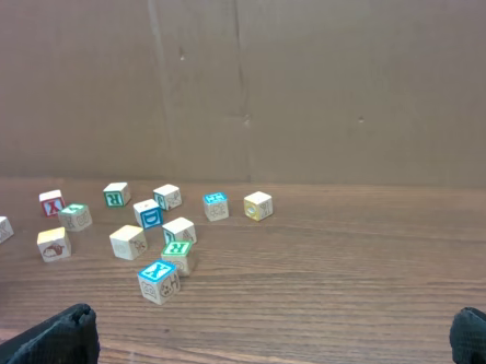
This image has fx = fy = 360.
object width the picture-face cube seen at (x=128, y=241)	0.04 metres
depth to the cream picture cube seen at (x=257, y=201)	0.51 metres
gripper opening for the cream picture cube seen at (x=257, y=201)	0.04 metres
